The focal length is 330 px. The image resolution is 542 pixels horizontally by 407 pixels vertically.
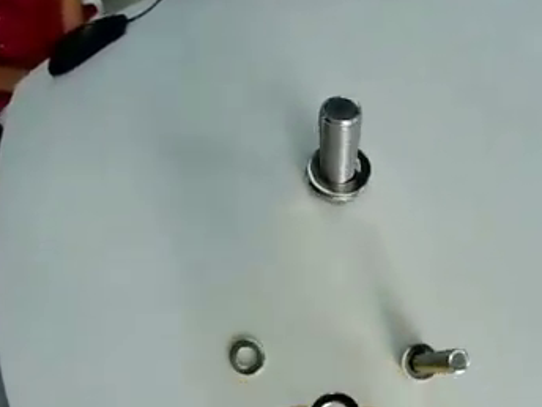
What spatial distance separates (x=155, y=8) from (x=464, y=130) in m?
0.384

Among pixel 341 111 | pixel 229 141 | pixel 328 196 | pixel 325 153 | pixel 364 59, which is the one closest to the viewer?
pixel 341 111

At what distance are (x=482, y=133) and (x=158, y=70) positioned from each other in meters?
0.281

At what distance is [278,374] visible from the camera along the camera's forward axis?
15.7 cm

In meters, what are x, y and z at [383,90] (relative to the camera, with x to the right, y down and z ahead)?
(0.081, -0.088, 0.234)

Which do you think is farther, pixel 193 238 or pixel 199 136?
pixel 199 136

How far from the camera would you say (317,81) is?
0.247 meters

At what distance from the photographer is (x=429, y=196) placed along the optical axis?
19.0cm

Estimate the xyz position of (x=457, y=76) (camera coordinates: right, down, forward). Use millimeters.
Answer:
(149, -114, 236)

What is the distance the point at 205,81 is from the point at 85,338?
0.214 m

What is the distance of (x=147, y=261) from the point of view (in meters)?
0.200

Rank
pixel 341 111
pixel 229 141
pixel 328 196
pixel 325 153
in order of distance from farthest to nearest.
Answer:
1. pixel 229 141
2. pixel 328 196
3. pixel 325 153
4. pixel 341 111

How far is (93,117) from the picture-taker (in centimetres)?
27.7

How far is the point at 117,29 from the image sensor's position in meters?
0.337

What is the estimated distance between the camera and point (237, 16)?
313mm

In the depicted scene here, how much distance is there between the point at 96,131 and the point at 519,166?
339 millimetres

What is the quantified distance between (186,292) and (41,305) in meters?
0.128

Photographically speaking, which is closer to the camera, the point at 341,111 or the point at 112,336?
the point at 341,111

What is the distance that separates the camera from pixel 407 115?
22.0cm

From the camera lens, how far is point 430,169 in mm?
198

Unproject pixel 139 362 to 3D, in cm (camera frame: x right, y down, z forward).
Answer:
(-8.1, 8.9, 17.2)

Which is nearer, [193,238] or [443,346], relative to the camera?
[443,346]

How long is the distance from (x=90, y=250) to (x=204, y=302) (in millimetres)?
99
